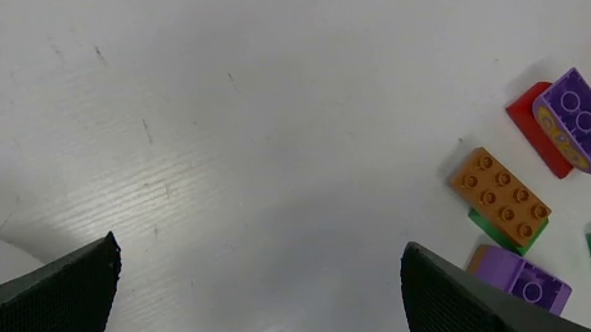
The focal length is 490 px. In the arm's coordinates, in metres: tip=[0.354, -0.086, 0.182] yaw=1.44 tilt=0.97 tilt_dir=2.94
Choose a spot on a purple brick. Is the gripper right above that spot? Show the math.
Purple brick: at (570, 111)
Going straight down, the gripper lands at: (241, 239)
Gap right in the picture ≈ 0.205 m
Gap up in the picture ≈ 0.082 m
Picture right, in the arm's axes = (cos(yaw), sin(yaw)) = (cos(1.44), sin(1.44)) = (0.130, 0.991)
Picture up, in the arm's axes = (-sin(yaw), cos(yaw)) = (-0.991, 0.130)
Move = gap right × picture right + gap up × picture up = 0.205 × (0.130, 0.991) + 0.082 × (-0.991, 0.130) = (-0.055, 0.214) m
New position = tip + move = (0.354, -0.086) + (-0.055, 0.214) = (0.299, 0.128) m
Distance to move = √((-0.055)² + 0.214²) = 0.221 m
Lined up (within 0.02 m)? 0.221 ≥ 0.02, so no
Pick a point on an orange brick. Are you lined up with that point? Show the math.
Orange brick: at (483, 181)
Going straight down, the gripper lands at: (241, 239)
Gap right in the picture ≈ 0.152 m
Gap up in the picture ≈ 0.038 m
Picture right, in the arm's axes = (cos(yaw), sin(yaw)) = (cos(1.44), sin(1.44)) = (0.130, 0.991)
Picture up, in the arm's axes = (-sin(yaw), cos(yaw)) = (-0.991, 0.130)
Move = gap right × picture right + gap up × picture up = 0.152 × (0.130, 0.991) + 0.038 × (-0.991, 0.130) = (-0.018, 0.156) m
New position = tip + move = (0.354, -0.086) + (-0.018, 0.156) = (0.336, 0.070) m
Distance to move = √((-0.018)² + 0.156²) = 0.157 m
Lined up (within 0.02 m)? 0.157 ≥ 0.02, so no
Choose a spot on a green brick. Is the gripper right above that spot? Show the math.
Green brick: at (474, 215)
Going straight down, the gripper lands at: (241, 239)
Gap right in the picture ≈ 0.155 m
Gap up in the picture ≈ 0.017 m
Picture right, in the arm's axes = (cos(yaw), sin(yaw)) = (cos(1.44), sin(1.44)) = (0.130, 0.991)
Picture up, in the arm's axes = (-sin(yaw), cos(yaw)) = (-0.991, 0.130)
Move = gap right × picture right + gap up × picture up = 0.155 × (0.130, 0.991) + 0.017 × (-0.991, 0.130) = (0.003, 0.156) m
New position = tip + move = (0.354, -0.086) + (0.003, 0.156) = (0.357, 0.070) m
Distance to move = √(0.003² + 0.156²) = 0.156 m
Lined up (within 0.02 m)? 0.156 ≥ 0.02, so no
